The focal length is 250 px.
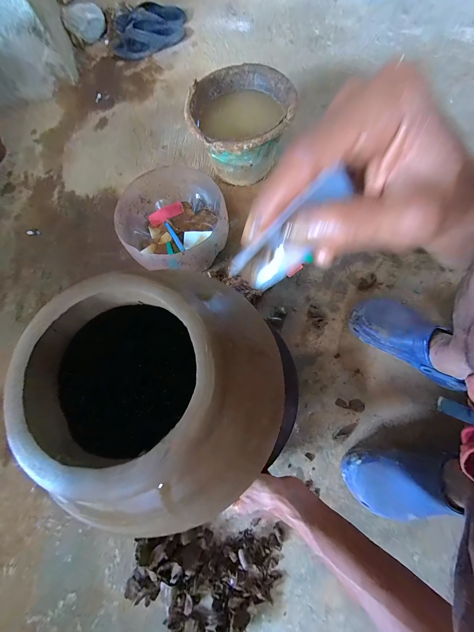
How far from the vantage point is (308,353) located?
0.553 m

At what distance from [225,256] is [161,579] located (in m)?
0.636

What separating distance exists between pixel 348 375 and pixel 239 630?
468 mm

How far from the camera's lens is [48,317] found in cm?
17.0

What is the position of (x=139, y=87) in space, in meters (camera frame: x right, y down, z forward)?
(-0.327, -0.766, 0.840)

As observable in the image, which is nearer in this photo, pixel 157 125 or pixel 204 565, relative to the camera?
pixel 204 565

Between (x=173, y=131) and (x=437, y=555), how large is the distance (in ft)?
3.938

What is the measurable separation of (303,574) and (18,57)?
1.525m

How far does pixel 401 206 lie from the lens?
12.0 centimetres

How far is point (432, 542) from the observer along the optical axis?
454 millimetres

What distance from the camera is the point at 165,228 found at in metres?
0.657

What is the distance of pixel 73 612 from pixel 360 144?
766 millimetres

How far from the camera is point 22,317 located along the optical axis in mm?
609

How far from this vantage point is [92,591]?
45.3cm

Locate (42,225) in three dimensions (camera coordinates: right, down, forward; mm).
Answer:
(-539, -252, 695)

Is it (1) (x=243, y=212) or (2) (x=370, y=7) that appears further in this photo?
(2) (x=370, y=7)

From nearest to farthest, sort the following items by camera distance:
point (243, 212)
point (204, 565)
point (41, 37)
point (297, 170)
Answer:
point (297, 170) < point (204, 565) < point (243, 212) < point (41, 37)

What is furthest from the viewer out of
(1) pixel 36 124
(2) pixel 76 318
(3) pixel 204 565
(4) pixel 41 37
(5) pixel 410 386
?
(1) pixel 36 124

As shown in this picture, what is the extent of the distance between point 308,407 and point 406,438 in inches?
7.47

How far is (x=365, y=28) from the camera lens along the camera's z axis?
2.731 feet

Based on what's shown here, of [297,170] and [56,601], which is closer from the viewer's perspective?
[297,170]

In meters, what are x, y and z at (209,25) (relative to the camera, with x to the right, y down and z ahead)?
(-0.102, -1.073, 0.925)

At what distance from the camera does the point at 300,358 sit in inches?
21.52
